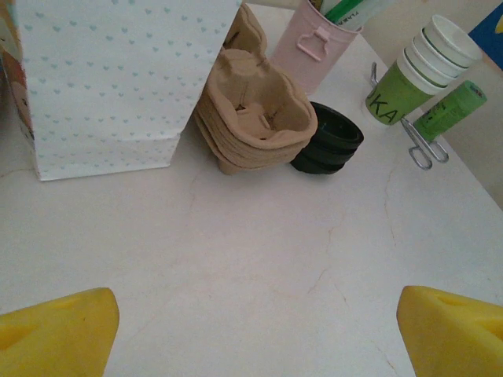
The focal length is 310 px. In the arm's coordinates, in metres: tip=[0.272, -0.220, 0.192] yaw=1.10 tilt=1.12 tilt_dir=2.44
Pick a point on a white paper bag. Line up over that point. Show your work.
White paper bag: at (118, 68)
Going straight down, the gripper lands at: (155, 363)
Error right in the image: about -0.070 m
Error up in the image: about 0.147 m
Image right, in the arm's axes = (cos(yaw), sin(yaw)) = (cos(1.10), sin(1.10)) = (0.454, 0.891)
Image up, in the arm's axes = (-sin(yaw), cos(yaw)) = (-0.891, 0.454)
Move = error right * image right + error up * image up = -0.070 * (0.454, 0.891) + 0.147 * (-0.891, 0.454) = (-0.163, 0.004) m
Target = tip + move = (0.272, -0.220) + (-0.163, 0.004) = (0.109, -0.216) m
Length of the move = sqrt((-0.163)^2 + 0.004^2) = 0.163 m
Lined up before moving (within 0.02 m)? 0.163 >= 0.02, so no
